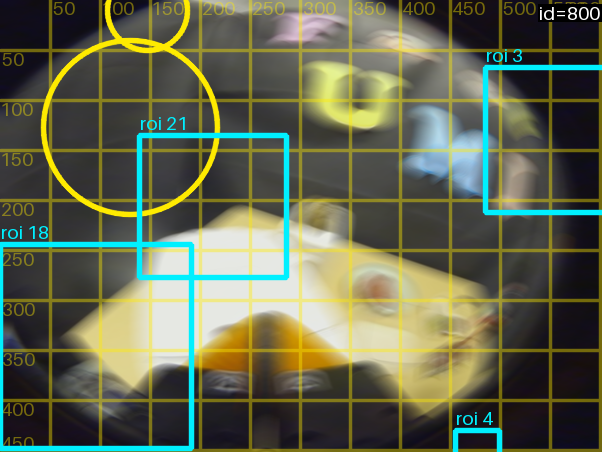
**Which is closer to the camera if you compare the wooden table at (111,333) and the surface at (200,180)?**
The wooden table at (111,333)

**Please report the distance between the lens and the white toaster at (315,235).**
Roughly 49.8 cm

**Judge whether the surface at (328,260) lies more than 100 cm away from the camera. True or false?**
False

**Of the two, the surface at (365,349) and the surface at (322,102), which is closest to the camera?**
The surface at (365,349)

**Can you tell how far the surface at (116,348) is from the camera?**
Roughly 21.1 cm

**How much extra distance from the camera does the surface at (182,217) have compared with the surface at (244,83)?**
Roughly 28.1 cm

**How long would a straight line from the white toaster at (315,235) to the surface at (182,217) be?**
Roughly 78.2 cm

